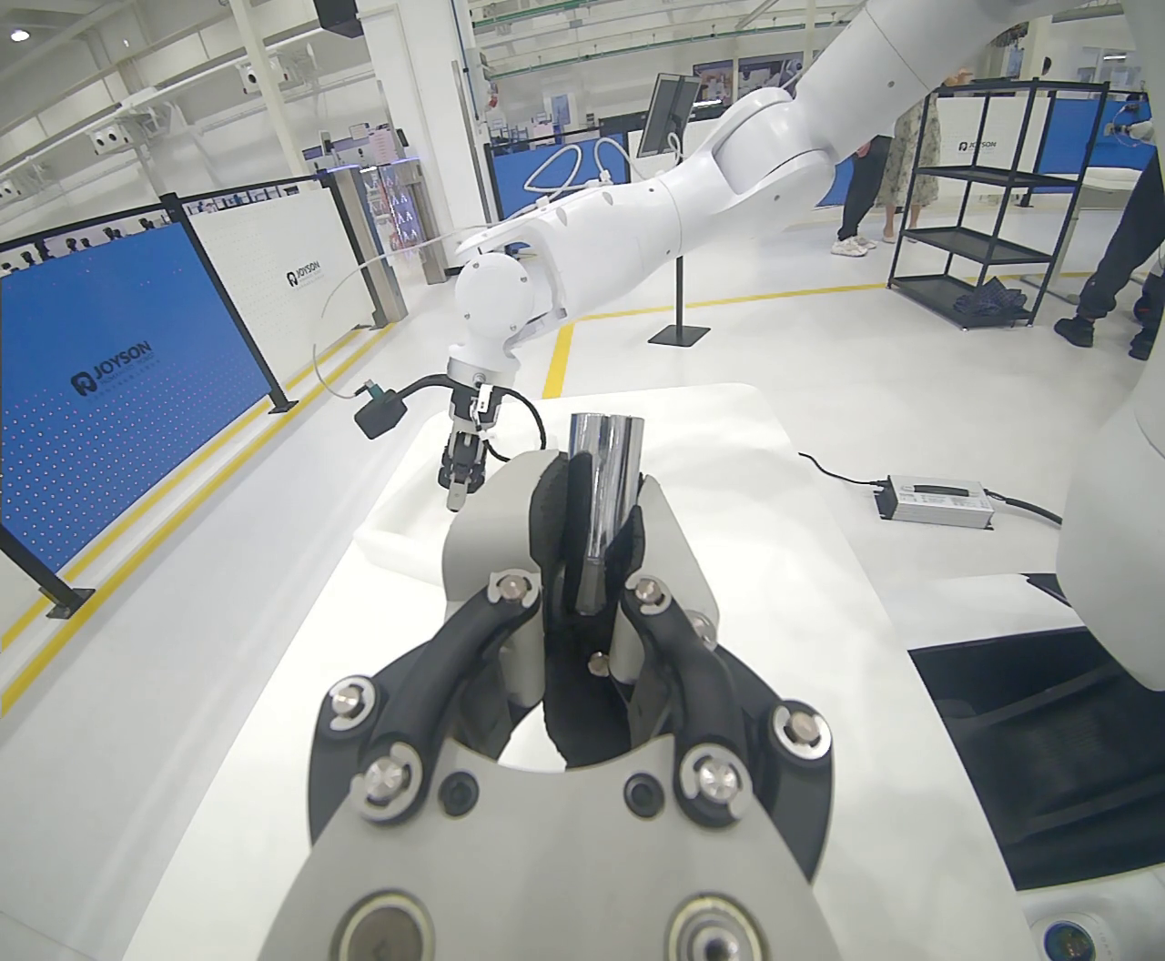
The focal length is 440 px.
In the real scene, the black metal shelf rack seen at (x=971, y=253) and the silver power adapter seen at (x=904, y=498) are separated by 1.787 m, point to point.
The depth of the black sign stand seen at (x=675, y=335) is 2.515 m.
